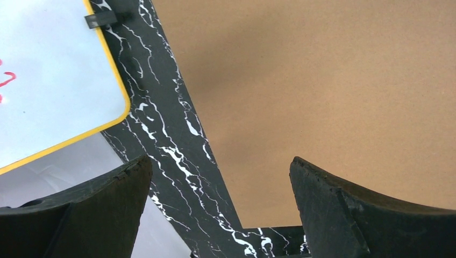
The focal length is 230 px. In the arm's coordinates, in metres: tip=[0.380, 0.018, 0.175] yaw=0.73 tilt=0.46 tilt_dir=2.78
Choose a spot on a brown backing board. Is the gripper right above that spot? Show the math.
Brown backing board: pixel (320, 77)
Going straight down, the gripper lands at: (250, 90)
Gap right in the image ≈ 0.078 m
Gap up in the image ≈ 0.020 m
Image right, in the arm's axes = (cos(yaw), sin(yaw)) = (cos(0.73), sin(0.73)) = (0.745, 0.667)
Image up, in the arm's axes = (-sin(yaw), cos(yaw)) = (-0.667, 0.745)
Move = gap right × image right + gap up × image up = 0.078 × (0.745, 0.667) + 0.020 × (-0.667, 0.745) = (0.045, 0.067) m
Goal = tip + move = (0.380, 0.018) + (0.045, 0.067) = (0.425, 0.085) m
Distance to move = √(0.045² + 0.067²) = 0.081 m
Lined up (within 0.02 m)? 0.081 ≥ 0.02, so no
